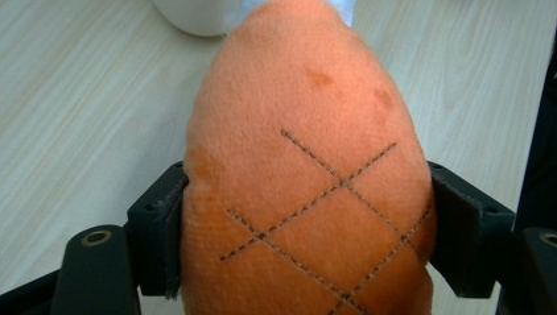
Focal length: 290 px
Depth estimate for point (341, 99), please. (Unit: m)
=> 0.070 meters.
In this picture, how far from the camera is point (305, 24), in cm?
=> 7.7 centimeters.
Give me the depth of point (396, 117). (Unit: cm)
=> 7.4 centimeters.
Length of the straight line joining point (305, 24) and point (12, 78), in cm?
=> 19.7 centimeters.
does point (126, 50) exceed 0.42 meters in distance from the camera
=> No.
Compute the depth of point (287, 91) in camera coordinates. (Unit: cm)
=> 7.0 centimeters.
